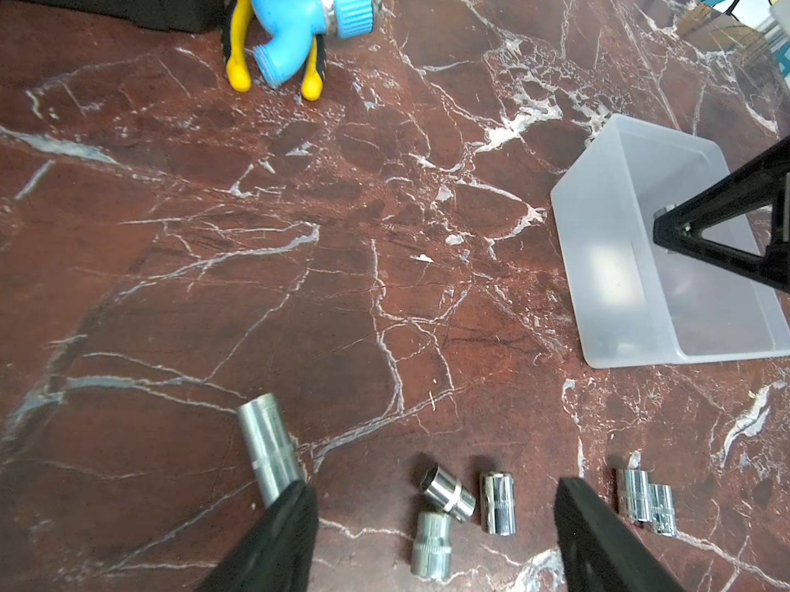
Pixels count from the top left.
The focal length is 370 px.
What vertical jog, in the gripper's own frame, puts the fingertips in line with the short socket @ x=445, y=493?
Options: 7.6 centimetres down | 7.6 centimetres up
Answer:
7.6 centimetres down
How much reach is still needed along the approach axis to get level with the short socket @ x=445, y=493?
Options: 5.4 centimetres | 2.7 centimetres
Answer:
5.4 centimetres
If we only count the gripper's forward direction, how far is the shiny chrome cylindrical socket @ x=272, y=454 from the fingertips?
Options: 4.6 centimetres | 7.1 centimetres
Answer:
4.6 centimetres
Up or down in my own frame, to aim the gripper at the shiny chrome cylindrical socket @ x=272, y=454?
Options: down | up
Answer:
down
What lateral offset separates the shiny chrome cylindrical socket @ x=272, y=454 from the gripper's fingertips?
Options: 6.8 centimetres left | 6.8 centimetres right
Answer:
6.8 centimetres left
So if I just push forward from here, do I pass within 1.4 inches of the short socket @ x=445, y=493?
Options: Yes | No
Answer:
No
